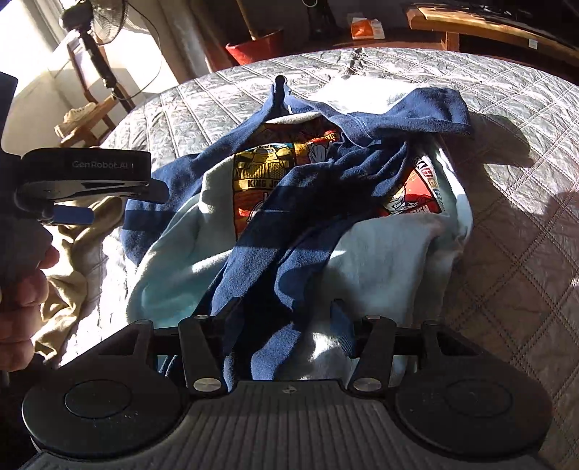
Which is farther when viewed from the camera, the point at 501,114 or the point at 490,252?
the point at 501,114

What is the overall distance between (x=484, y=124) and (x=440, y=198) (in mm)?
169

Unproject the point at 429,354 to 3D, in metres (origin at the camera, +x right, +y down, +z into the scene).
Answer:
(0.039, 0.031, 0.064)

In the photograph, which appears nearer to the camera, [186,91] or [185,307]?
[185,307]

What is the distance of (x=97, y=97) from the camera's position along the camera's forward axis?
117.8 cm

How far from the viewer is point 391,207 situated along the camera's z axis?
0.174 metres

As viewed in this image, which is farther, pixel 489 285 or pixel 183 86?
pixel 183 86

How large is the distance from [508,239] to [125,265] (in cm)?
35.6

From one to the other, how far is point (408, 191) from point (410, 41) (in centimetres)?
96.8

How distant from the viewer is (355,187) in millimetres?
186

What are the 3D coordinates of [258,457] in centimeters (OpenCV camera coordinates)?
(-0.5, 3.8, 3.6)

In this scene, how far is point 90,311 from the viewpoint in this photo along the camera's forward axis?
0.760 feet

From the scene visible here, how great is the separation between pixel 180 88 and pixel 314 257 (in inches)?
25.41

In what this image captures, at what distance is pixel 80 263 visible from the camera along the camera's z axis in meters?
0.285

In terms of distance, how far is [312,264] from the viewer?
0.137m

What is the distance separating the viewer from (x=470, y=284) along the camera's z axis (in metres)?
0.149

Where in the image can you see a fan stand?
[98, 40]

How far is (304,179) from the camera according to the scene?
6.93 inches
